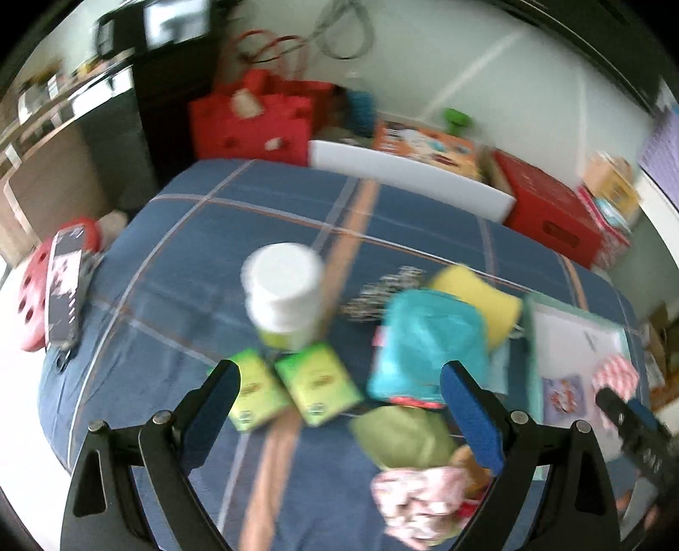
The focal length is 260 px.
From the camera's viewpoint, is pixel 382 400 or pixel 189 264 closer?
pixel 382 400

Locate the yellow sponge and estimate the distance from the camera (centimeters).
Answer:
(479, 296), 23.8 centimeters

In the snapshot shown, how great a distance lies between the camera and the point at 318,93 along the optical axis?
39.5 centimetres

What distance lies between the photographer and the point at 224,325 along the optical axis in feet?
0.82

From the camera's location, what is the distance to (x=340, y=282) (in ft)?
0.96

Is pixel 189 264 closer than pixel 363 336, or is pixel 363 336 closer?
pixel 363 336

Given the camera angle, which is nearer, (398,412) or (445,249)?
(398,412)

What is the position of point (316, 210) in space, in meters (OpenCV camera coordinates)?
(-0.030, -0.117, 0.358)

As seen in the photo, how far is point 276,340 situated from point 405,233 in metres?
0.23

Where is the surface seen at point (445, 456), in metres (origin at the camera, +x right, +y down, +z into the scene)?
(0.093, 0.142, 0.180)

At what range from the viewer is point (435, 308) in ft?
0.60

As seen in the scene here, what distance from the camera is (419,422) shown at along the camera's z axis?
20.3 centimetres

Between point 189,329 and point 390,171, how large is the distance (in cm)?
41.3

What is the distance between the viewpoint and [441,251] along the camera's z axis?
0.34m

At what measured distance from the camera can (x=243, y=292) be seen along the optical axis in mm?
272

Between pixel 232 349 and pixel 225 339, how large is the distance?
0.01 metres

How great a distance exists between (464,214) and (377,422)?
0.36 meters

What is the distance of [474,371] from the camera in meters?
0.16
